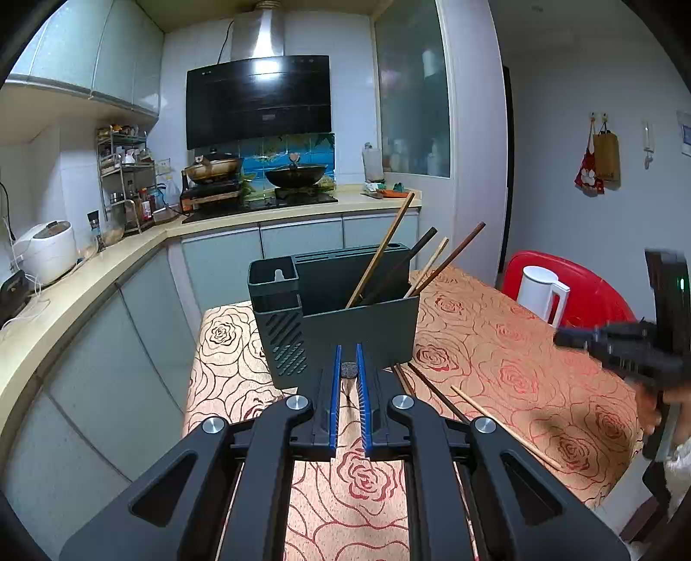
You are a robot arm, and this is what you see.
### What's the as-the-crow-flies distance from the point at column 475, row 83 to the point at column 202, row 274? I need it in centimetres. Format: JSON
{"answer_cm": 144.8}

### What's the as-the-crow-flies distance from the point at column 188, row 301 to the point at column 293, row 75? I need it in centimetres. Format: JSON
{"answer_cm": 135.6}

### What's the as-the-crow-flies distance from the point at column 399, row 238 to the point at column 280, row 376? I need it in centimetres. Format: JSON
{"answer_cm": 105.5}

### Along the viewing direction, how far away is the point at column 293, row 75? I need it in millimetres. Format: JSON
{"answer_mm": 1147}

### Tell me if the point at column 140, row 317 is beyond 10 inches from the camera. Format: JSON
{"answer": true}

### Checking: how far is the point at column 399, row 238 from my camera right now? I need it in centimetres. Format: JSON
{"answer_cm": 126.5}

